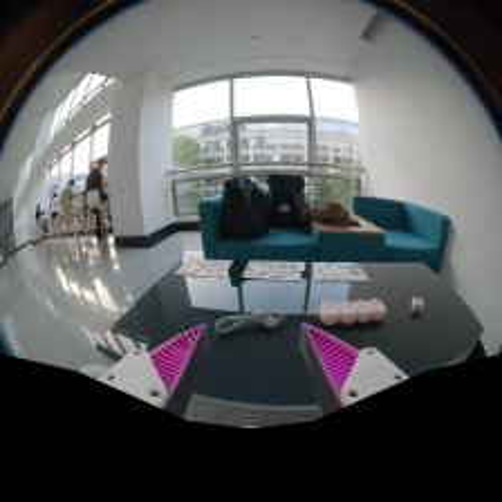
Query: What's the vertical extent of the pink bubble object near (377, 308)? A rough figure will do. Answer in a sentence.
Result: As it sits, the pink bubble object near (377, 308) is 3 cm tall.
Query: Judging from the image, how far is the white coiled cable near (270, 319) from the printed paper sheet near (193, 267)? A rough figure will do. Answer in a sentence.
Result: The real-world distance between the white coiled cable near (270, 319) and the printed paper sheet near (193, 267) is approximately 45 cm.
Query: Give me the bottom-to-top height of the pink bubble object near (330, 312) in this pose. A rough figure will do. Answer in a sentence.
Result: The pink bubble object near (330, 312) stands 3 cm high.
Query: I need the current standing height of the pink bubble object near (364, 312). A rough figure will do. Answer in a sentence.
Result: The pink bubble object near (364, 312) rises 3 cm from the work surface.
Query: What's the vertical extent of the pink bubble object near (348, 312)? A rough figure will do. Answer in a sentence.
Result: In this pose, the height of the pink bubble object near (348, 312) is 3 cm.
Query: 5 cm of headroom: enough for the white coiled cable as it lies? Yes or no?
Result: yes
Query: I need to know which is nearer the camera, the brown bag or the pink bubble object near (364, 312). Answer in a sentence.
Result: The nearer to the camera, of the brown bag and the pink bubble object near (364, 312), is the pink bubble object.
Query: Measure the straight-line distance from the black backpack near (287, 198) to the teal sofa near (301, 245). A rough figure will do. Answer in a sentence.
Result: Taking depth into account, the black backpack near (287, 198) and the teal sofa near (301, 245) are 51 cm apart.
